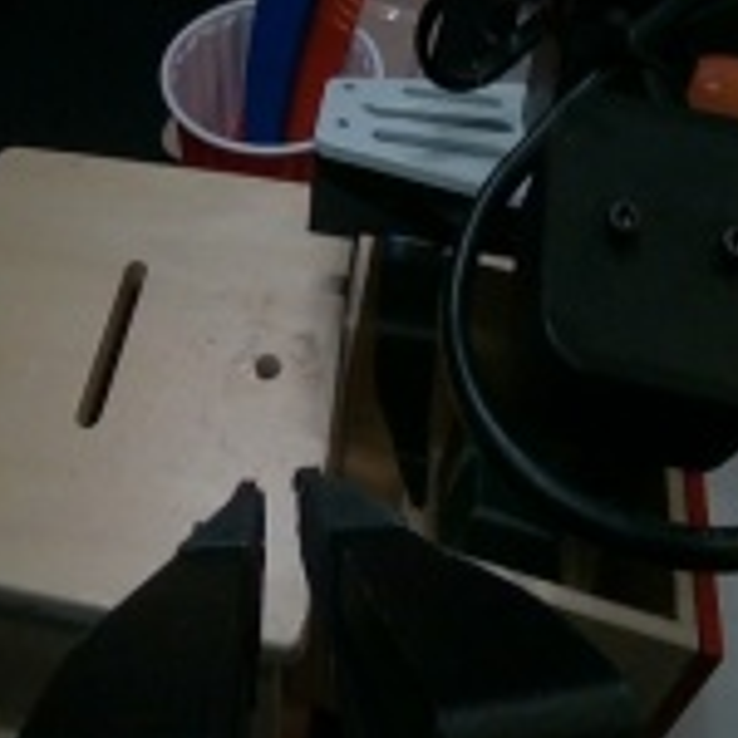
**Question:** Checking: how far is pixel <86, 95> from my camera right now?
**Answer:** ~464 mm

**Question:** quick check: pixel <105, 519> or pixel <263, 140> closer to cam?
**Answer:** pixel <105, 519>

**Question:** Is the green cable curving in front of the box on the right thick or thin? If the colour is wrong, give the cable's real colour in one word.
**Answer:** Black

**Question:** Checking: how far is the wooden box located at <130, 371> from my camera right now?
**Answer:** ~232 mm

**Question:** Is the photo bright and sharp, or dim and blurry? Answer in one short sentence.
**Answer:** The photo is dim and somewhat blurry.

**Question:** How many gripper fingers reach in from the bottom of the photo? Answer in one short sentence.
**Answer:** There are two gripper fingers.

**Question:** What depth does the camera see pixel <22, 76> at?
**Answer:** ~471 mm

